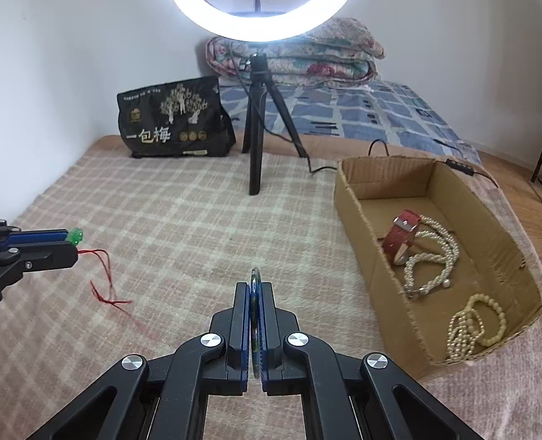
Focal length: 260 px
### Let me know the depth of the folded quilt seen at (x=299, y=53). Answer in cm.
approximately 87.7 cm

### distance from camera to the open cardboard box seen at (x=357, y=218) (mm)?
approximately 234 mm

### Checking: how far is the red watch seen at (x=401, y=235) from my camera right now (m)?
approximately 0.214 m

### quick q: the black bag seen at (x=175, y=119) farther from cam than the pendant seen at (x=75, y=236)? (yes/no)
yes

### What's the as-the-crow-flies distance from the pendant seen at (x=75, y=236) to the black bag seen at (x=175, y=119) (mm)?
approximately 346 mm

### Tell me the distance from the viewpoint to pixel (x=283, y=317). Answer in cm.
approximately 9.4 cm

